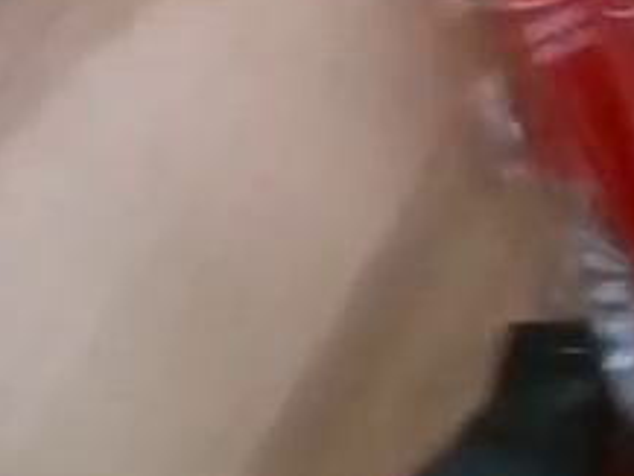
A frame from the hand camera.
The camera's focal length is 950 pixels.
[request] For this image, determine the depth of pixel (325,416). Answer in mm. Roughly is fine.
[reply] 95 mm
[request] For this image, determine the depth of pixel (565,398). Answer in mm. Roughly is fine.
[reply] 81 mm
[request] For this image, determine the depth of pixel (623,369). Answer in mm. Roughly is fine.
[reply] 83 mm
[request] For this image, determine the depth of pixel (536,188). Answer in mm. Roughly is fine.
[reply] 92 mm
